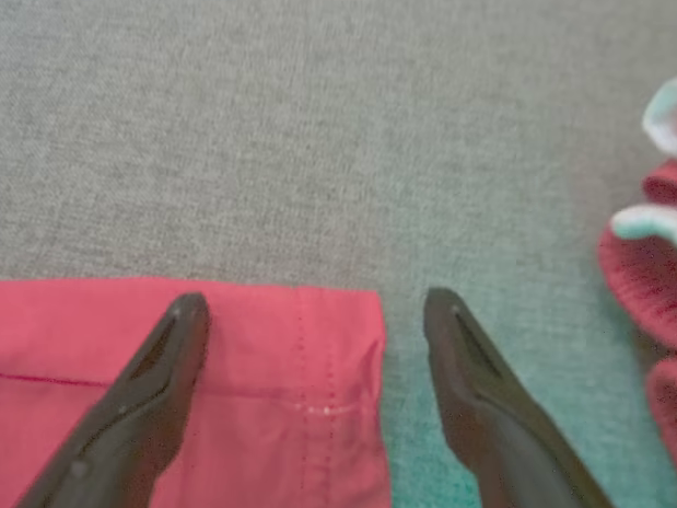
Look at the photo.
Input: what depth is the spot at pixel 409,210 at
Output: 131 mm, roughly.
Input: Check: the spot at pixel 565,204 nearer than 320 mm to camera? (Y/N)
Output: Y
Input: Where along the depth axis is the spot at pixel 638,368, counting from the camera?
Output: It's roughly 119 mm from the lens.
Input: which is nearer, the spot at pixel 374,428 or the spot at pixel 460,281
Output: The spot at pixel 374,428.
Input: Give me the range from the camera to the spot at pixel 405,315.
Output: Roughly 119 mm from the viewpoint.
Input: How far away from the viewer does the spot at pixel 353,295 sit?
Output: It's roughly 116 mm from the lens.
Input: How much distance lies between the spot at pixel 409,210 and the spot at pixel 374,428, point to point?
Output: That's roughly 53 mm.
